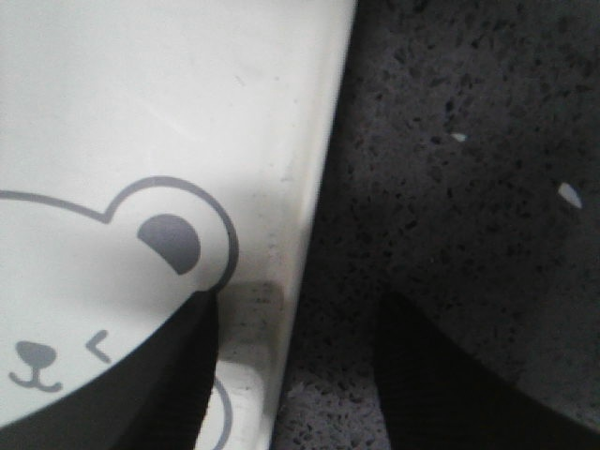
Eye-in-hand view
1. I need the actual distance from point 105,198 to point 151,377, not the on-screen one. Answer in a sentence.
The distance is about 57 mm.
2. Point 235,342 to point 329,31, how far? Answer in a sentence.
It comes to 82 mm.
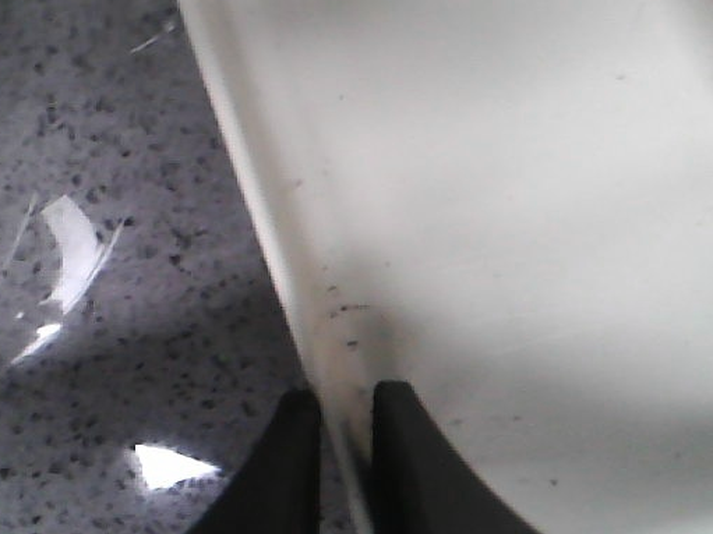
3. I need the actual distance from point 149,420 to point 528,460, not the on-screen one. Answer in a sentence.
The distance is about 77 mm.
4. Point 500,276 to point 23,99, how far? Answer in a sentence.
It comes to 102 mm.
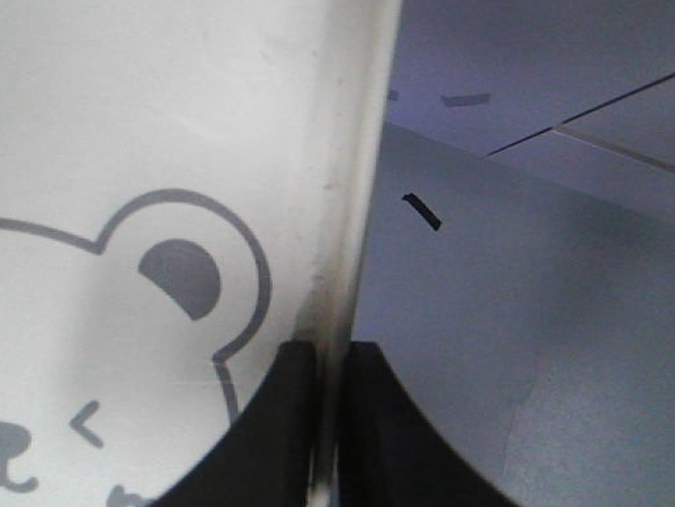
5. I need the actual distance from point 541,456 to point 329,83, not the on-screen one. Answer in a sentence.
The distance is about 959 mm.
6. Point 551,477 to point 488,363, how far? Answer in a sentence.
It comes to 184 mm.
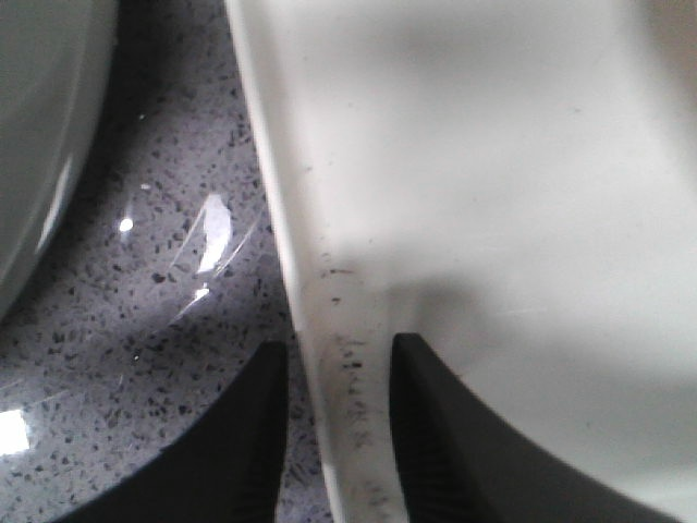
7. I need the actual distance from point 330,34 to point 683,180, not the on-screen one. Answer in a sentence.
The distance is about 88 mm.
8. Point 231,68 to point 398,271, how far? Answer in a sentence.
It comes to 66 mm.
